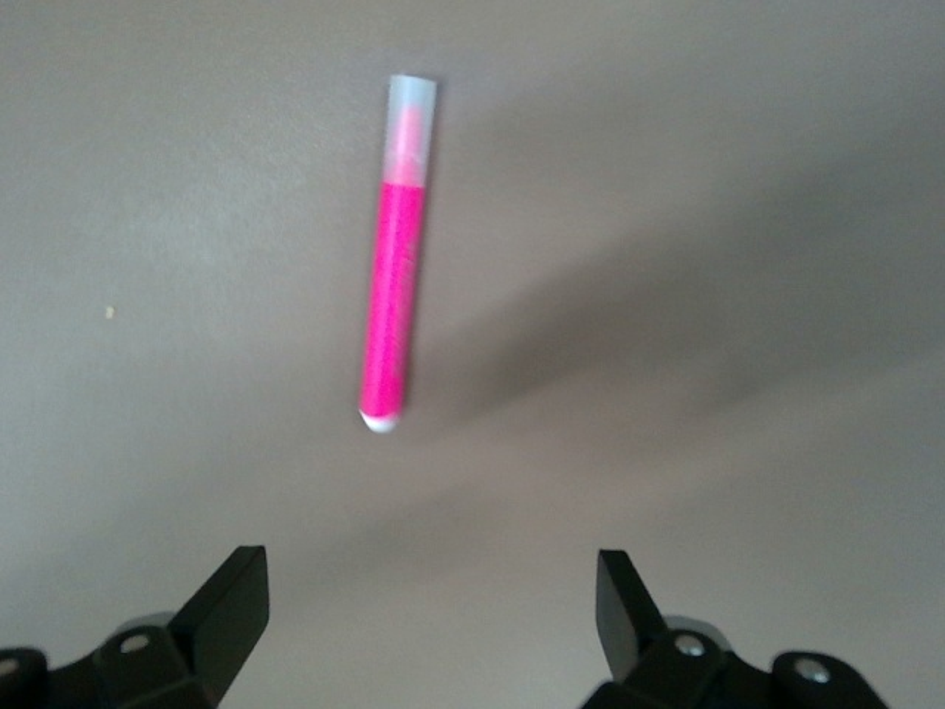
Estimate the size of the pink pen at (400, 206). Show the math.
Physical size ≈ 13.2 cm
Opposite edges: (377, 432), (414, 77)
Apparent size = √((414 - 377)² + (432 - 77)²) = 357 px
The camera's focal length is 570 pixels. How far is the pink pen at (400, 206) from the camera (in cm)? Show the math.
Distance from the camera = focal length × physical size / apparent size = 570 × 13.2 / 357 = 21.1 cm
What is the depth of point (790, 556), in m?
0.260
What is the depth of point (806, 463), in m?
0.244
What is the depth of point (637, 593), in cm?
12.5
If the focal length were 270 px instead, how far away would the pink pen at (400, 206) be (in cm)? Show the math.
Distance from the camera = focal length × physical size / apparent size = 270 × 13.2 / 357 = 10.0 cm
